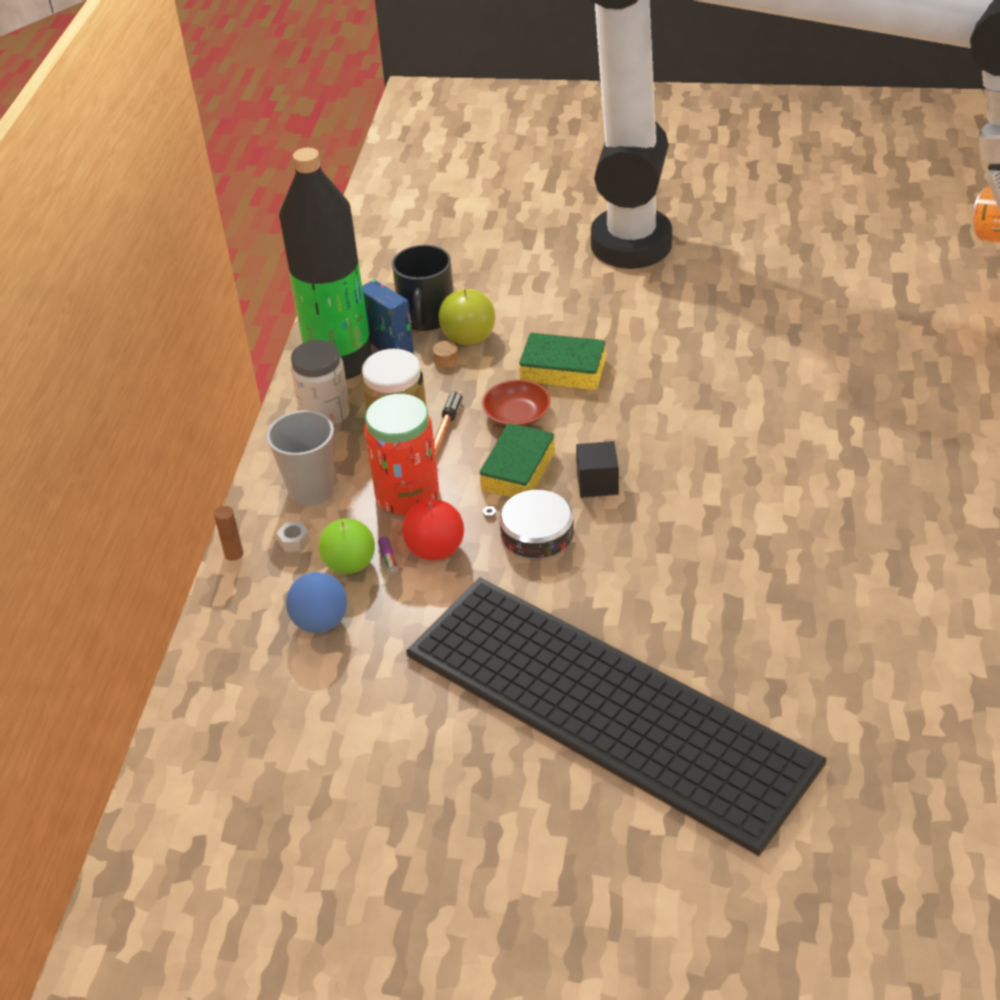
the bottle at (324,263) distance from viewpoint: 1.86 m
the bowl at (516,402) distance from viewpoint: 1.93 m
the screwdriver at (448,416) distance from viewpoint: 1.90 m
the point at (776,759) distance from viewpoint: 1.50 m
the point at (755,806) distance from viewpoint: 1.46 m
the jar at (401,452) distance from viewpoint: 1.72 m
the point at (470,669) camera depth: 1.60 m
